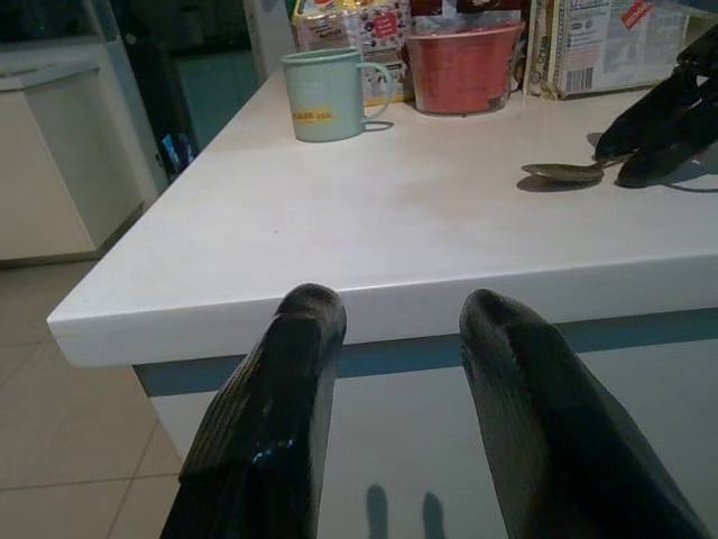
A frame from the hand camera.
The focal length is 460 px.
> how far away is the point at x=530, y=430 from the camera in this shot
Around 2.5 inches.
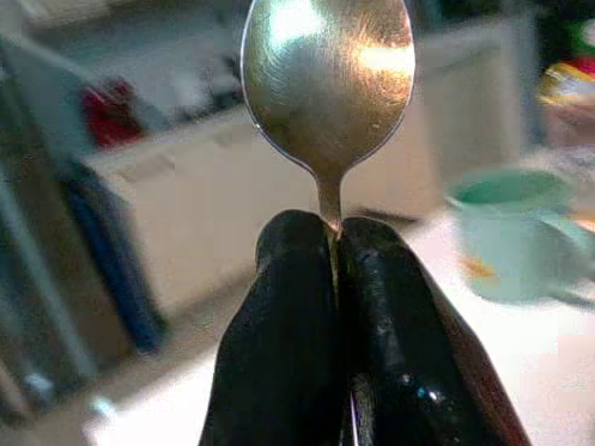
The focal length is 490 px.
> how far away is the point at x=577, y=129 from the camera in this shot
Around 16.0 inches.
